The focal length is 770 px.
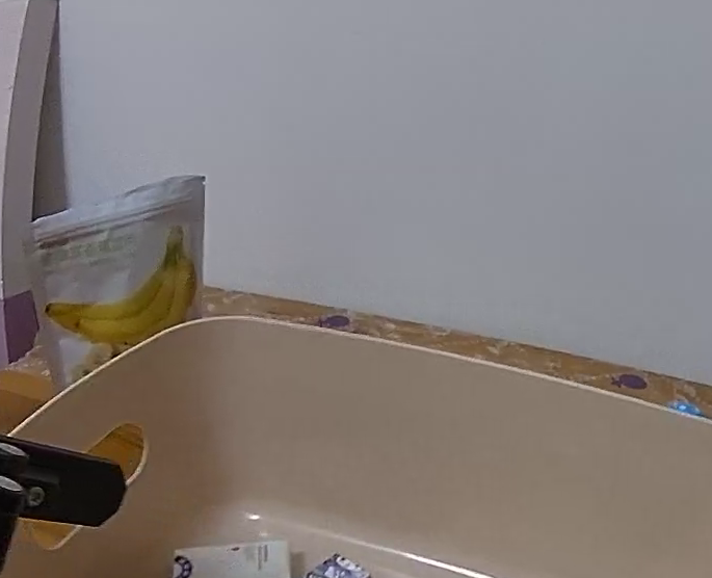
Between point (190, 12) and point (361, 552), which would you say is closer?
point (361, 552)

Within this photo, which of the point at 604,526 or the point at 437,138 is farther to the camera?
the point at 437,138

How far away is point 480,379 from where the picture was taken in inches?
13.35

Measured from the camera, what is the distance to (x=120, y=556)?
0.348 m

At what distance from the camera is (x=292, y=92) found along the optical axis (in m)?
0.643

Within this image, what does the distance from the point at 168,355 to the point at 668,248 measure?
373mm

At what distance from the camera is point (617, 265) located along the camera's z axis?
0.573m

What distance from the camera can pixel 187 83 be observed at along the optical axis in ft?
2.236

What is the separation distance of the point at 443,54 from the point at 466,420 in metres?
0.335

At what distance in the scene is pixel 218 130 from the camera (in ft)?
2.248

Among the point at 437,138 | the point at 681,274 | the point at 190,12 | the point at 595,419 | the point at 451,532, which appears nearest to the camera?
the point at 595,419

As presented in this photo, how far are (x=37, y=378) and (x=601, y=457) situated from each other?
448 millimetres

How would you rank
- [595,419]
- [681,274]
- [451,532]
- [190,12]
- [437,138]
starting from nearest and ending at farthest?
[595,419] → [451,532] → [681,274] → [437,138] → [190,12]

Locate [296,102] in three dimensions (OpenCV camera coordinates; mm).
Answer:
(-54, -158, 644)

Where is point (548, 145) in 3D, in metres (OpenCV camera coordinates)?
(0.139, -0.111, 0.567)

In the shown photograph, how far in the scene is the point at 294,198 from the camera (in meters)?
0.674

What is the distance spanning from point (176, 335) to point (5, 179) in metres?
0.442

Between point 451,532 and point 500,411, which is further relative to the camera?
point 451,532

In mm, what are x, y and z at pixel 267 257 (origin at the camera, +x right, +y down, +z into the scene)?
(-80, -30, 706)

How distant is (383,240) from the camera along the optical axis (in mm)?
653

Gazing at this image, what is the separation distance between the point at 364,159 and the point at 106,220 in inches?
9.23

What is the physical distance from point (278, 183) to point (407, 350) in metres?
0.359

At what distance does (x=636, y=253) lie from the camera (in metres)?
0.564
